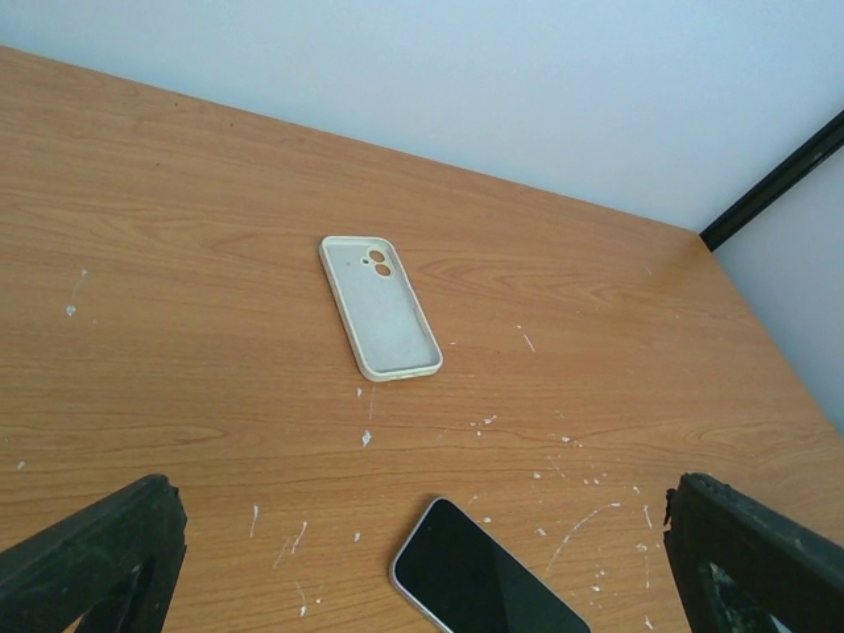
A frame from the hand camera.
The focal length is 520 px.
Question: Is the gap between the gripper fingertips and the phone larger than 670 millimeters, measured in a straight line? Return a boolean.
Answer: false

Question: From what you can see on screen, is the white case at 380,306 up or down from the phone?
Answer: up

Question: If the robot moves its gripper to the left, does the gripper head toward the white case at 380,306? Return a boolean.
Answer: true

